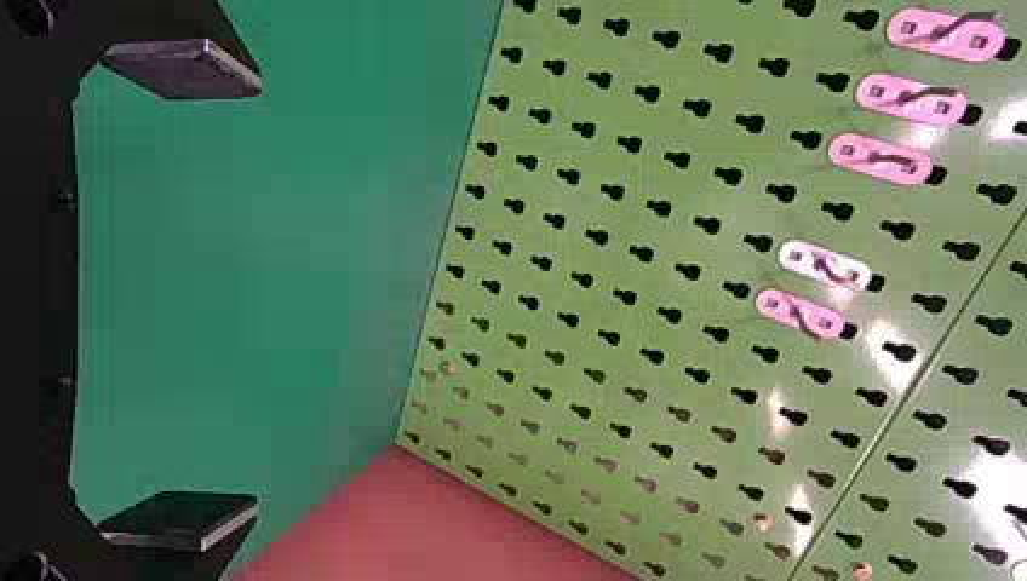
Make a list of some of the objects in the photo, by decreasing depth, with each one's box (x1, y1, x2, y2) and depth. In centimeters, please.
green metal pegboard: [400, 0, 1025, 581]; 56.4 cm
pink pegboard hook: [756, 288, 845, 341]; 51.9 cm
green metal pegboard: [797, 228, 1027, 581]; 51.4 cm
pink pegboard hook: [828, 133, 935, 186]; 47.6 cm
pink pegboard hook: [855, 73, 969, 126]; 45.7 cm
pink pegboard hook: [887, 7, 1008, 63]; 42.6 cm

